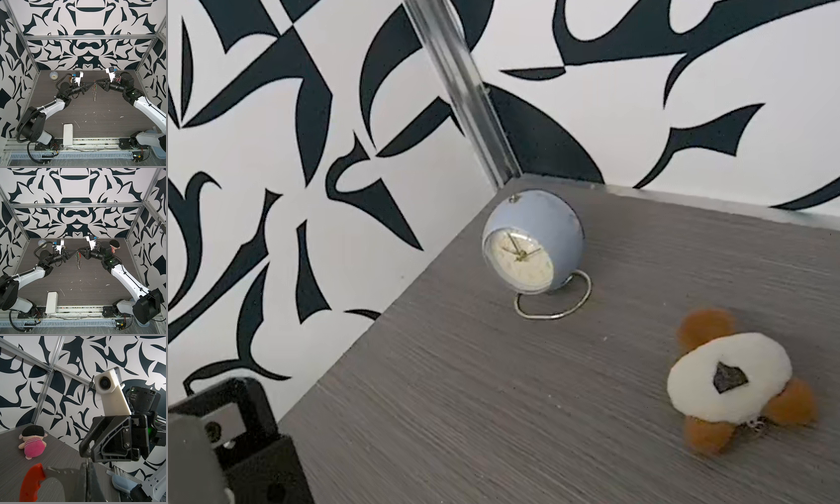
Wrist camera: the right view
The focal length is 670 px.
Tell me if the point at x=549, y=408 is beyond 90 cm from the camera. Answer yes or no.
No

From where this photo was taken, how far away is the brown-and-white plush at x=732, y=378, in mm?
482 mm

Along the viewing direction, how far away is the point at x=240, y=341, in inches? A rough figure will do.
29 in

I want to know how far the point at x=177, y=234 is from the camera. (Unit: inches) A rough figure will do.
26 in

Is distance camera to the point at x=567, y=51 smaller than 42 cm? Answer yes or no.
No

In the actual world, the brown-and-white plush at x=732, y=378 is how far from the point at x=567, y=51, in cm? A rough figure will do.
38 cm

